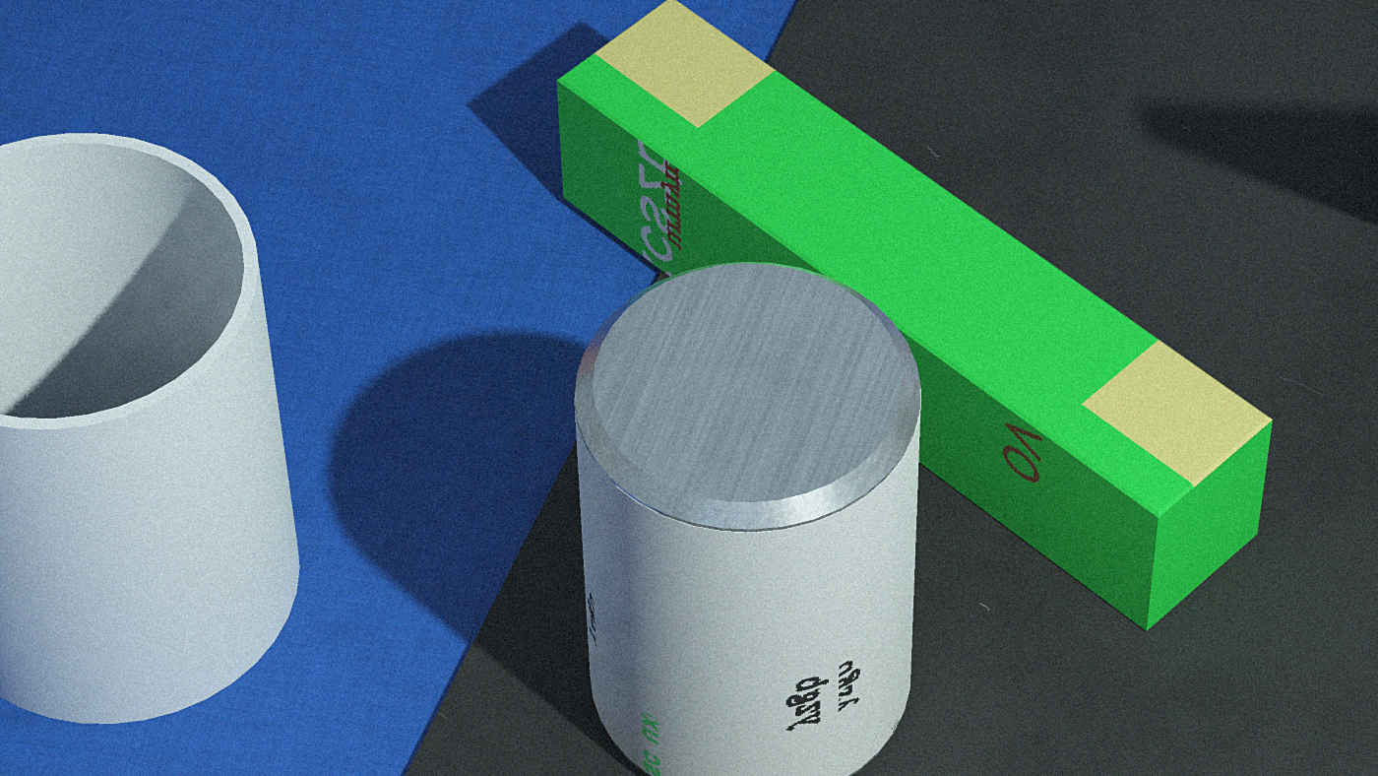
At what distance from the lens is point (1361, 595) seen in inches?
41.16

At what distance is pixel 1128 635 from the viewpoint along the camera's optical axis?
3.409ft

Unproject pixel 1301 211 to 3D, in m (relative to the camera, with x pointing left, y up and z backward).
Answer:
(-0.155, 0.045, -1.122)

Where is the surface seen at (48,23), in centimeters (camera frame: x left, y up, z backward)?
(16.9, 9.6, -117.6)

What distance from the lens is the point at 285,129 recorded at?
1.150 metres

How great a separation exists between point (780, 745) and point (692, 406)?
0.090 m

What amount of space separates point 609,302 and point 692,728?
15.9cm

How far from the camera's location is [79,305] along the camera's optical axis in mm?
1043

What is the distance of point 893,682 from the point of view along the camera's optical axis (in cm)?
100.1

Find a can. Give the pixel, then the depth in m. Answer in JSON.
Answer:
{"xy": [749, 523], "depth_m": 0.927}

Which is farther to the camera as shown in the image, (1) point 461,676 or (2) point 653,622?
(1) point 461,676

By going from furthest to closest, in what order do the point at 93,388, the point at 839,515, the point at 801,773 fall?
the point at 93,388 → the point at 801,773 → the point at 839,515

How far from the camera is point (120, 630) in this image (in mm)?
1005

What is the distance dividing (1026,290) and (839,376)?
11.3 cm

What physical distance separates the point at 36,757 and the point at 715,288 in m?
0.199

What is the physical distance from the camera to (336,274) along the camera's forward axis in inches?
44.02

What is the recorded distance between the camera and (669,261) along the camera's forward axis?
1.106 meters

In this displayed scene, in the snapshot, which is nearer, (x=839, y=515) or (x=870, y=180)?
(x=839, y=515)
